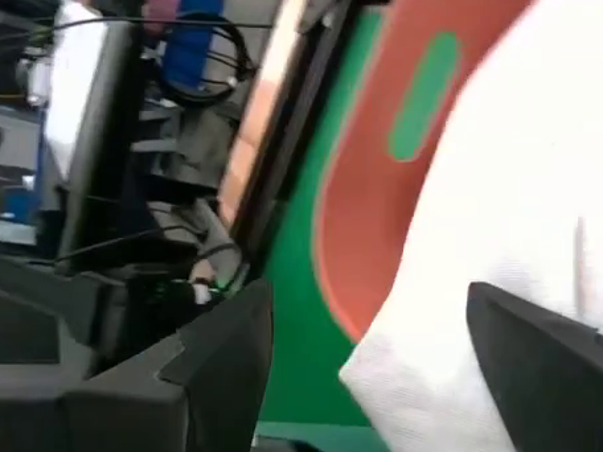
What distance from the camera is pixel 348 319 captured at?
7.62 inches

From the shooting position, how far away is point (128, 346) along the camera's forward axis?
41.7cm

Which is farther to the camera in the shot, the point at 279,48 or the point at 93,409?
the point at 279,48

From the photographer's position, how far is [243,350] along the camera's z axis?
0.08 metres

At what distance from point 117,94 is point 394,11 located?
0.50 m

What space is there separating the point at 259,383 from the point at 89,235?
0.53 metres

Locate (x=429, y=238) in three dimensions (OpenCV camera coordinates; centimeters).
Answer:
(4.3, 0.4, 14.0)

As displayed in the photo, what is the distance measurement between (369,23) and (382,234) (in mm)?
256

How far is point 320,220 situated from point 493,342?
117 millimetres

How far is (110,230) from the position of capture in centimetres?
57.7

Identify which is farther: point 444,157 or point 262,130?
point 262,130

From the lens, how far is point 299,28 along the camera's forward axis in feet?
1.55

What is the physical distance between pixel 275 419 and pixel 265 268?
0.503 feet

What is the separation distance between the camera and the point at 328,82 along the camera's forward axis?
1.406 feet

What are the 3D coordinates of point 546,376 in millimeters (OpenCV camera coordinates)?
(43, 27, 72)

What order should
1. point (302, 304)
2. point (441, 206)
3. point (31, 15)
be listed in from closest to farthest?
point (441, 206) → point (302, 304) → point (31, 15)

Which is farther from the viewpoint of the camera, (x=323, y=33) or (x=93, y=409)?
(x=323, y=33)

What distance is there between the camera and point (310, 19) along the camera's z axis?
0.46m

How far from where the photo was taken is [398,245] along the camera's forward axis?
0.21 metres

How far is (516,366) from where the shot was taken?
82 millimetres

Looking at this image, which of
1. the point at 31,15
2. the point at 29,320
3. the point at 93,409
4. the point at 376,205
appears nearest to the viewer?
the point at 93,409

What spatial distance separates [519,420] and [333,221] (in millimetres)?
128

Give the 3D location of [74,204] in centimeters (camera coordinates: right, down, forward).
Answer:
(-27.9, -2.7, 55.2)
